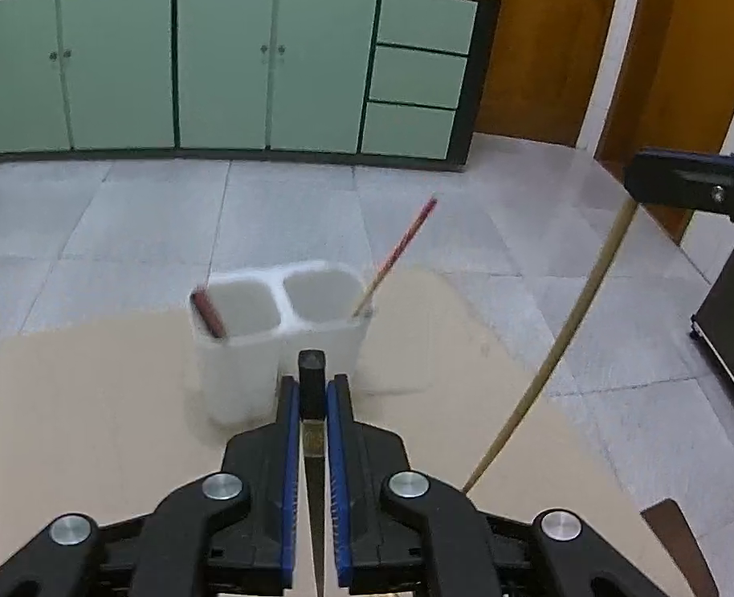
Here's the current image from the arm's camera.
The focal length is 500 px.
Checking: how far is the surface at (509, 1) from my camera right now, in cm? 204.2 centimetres
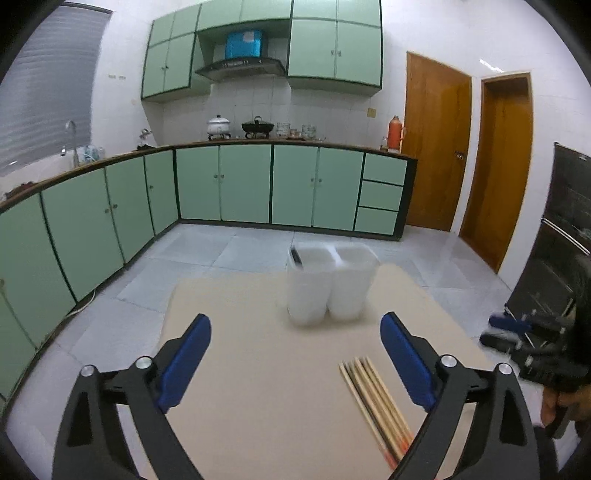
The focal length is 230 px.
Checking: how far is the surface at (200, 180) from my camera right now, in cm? 185.1 centimetres
